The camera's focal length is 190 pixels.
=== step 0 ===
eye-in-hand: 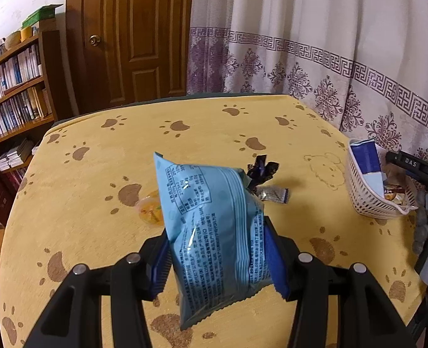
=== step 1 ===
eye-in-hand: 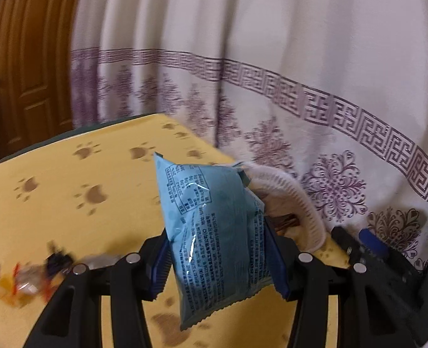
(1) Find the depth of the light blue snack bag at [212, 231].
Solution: 3.6 inches
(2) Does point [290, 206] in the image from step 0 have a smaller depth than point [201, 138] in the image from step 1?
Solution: yes
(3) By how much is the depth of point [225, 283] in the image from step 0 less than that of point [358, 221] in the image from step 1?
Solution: 6.7 inches
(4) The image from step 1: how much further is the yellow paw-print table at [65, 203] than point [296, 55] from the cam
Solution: 1.5 inches
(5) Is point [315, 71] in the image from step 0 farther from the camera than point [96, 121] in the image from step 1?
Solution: no
